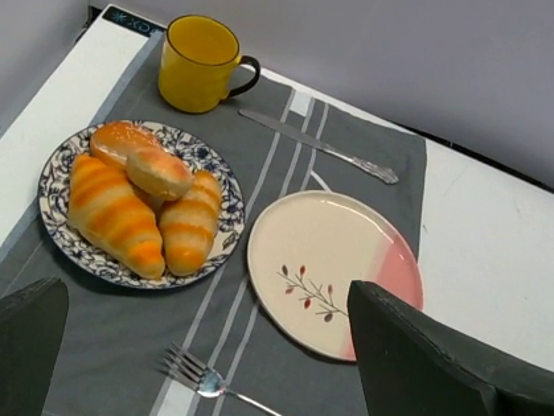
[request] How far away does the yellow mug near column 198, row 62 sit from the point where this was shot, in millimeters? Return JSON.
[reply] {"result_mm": 591}
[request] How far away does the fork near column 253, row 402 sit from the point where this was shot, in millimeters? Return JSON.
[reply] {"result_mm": 470}
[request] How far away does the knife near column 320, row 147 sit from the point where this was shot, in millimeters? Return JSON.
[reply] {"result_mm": 693}
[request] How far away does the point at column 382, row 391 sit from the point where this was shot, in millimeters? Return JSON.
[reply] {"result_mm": 121}
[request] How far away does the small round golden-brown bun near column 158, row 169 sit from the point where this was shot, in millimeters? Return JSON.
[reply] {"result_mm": 481}
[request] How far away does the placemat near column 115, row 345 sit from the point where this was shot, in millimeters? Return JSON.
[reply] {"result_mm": 453}
